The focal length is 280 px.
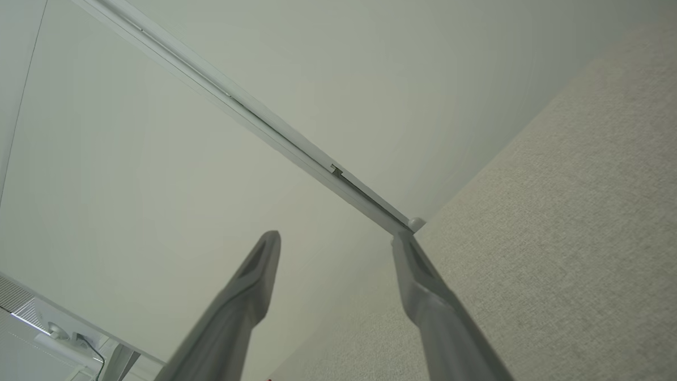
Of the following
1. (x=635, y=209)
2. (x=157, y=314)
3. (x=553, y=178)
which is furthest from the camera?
(x=157, y=314)

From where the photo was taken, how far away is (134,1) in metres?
0.609

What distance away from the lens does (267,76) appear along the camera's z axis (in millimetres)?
646

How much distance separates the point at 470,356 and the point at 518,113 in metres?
0.716

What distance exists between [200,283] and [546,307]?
2.969ft

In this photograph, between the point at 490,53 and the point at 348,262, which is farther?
the point at 348,262

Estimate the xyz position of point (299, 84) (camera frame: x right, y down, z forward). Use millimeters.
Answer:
(-87, -237, 648)

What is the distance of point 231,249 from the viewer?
0.803 m

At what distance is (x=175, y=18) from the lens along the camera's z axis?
61.7 centimetres

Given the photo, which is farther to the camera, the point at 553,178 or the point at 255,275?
the point at 553,178

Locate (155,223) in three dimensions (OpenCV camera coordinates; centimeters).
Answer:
(-52.8, 9.5, 78.4)

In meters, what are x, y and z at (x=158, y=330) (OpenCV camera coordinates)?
(-0.639, 0.494, 0.926)

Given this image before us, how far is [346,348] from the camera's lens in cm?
35.5

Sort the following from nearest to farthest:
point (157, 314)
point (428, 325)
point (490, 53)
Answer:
point (428, 325) < point (490, 53) < point (157, 314)

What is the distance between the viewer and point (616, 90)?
0.281m

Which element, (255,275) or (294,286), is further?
(294,286)

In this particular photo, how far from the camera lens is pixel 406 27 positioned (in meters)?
0.597

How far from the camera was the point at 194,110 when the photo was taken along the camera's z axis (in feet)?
2.230

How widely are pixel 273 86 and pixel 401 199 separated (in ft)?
1.353

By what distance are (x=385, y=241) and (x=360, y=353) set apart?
1.516ft

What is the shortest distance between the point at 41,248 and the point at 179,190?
1.834ft

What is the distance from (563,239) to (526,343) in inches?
3.46

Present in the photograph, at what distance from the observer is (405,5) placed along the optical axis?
58.4 cm
